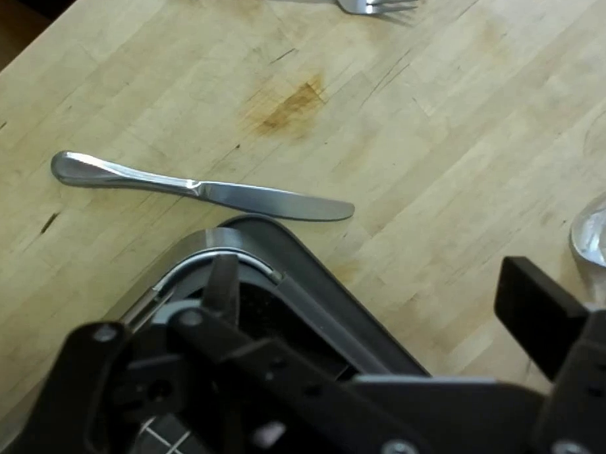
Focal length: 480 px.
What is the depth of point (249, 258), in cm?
29.5
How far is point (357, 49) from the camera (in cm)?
39.5
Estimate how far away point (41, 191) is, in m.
0.386
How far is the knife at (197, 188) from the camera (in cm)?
39.2
